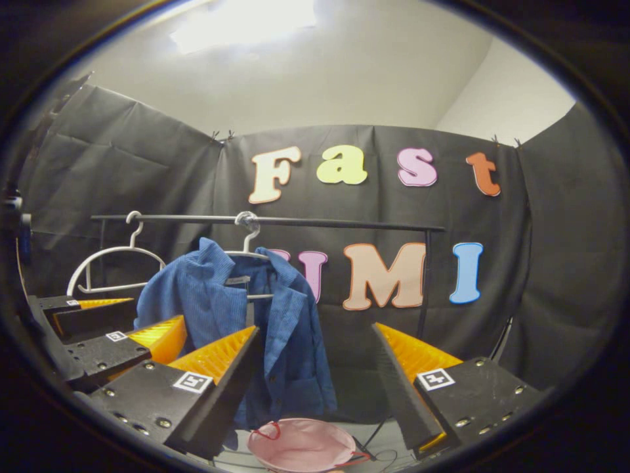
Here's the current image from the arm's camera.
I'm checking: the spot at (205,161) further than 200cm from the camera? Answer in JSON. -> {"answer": false}
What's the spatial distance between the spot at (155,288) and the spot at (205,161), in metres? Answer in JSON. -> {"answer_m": 1.094}
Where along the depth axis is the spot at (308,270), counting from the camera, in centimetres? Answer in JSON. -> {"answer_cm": 87.9}
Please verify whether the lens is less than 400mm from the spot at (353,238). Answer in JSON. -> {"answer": false}
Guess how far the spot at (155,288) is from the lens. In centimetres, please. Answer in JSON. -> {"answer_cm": 22.9}
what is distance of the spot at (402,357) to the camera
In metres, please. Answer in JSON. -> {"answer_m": 0.097}
